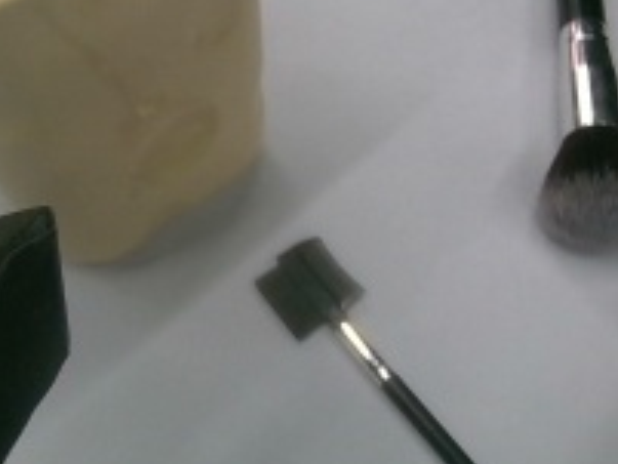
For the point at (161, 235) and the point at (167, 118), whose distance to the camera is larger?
the point at (161, 235)
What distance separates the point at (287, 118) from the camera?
23 cm
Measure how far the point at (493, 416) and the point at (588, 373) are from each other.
3 cm
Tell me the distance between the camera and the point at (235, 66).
17 cm
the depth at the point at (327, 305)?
20 cm
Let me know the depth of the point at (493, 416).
19 cm
